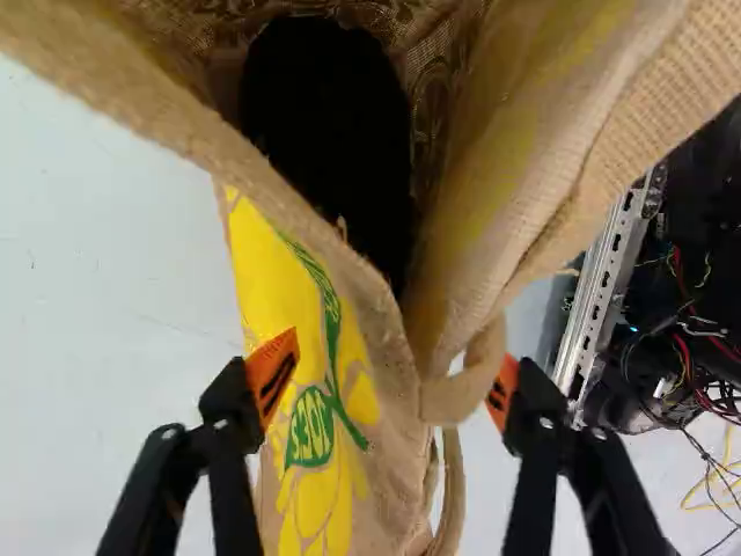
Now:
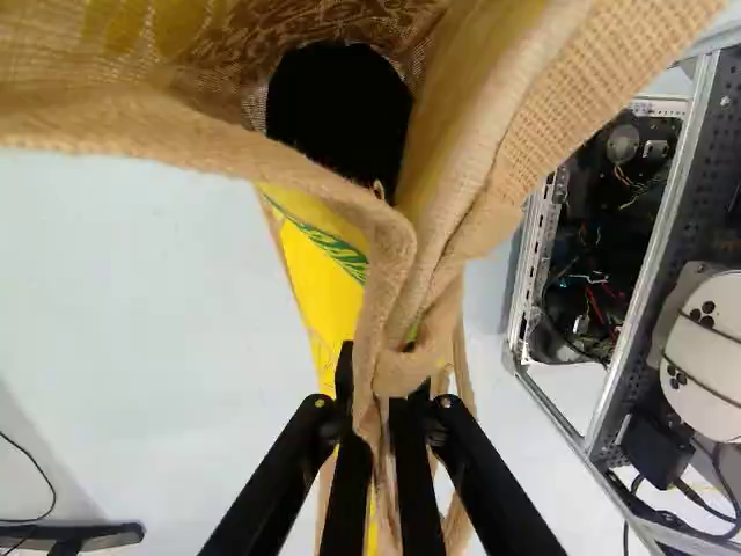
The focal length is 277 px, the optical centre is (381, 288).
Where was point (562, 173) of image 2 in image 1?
[659, 173]
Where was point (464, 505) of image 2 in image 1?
on the gripper
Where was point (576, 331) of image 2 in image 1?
[657, 396]
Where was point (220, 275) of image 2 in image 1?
[117, 339]
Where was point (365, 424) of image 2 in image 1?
moved
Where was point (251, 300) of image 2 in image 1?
[176, 373]
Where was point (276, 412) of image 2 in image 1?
hidden
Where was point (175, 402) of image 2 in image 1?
[80, 515]
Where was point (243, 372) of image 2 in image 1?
hidden
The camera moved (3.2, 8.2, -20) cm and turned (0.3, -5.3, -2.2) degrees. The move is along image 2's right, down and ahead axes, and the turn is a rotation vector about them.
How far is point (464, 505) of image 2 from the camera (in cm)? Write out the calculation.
Match in image 1: it moves with the camera, so can't triangulate
Depth ≈ 10.6 cm
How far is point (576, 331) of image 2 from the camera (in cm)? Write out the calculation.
Match in image 1: (657, 396)
Lens distortion: too large to triangulate
Depth ≈ 53.2 cm
